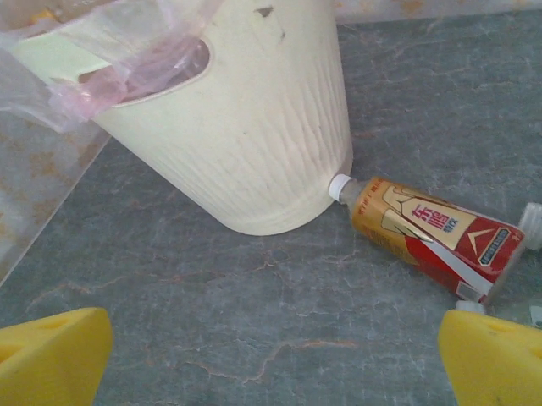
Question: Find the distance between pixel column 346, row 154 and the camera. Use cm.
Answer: It's 38.9 centimeters away.

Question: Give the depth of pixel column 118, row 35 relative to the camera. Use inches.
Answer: It's roughly 6.8 inches from the lens.

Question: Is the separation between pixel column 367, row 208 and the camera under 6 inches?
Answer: no

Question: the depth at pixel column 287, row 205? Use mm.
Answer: Approximately 356 millimeters.

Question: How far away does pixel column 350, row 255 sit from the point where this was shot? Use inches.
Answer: The camera is 14.5 inches from pixel column 350, row 255.

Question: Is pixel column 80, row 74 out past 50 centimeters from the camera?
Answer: no

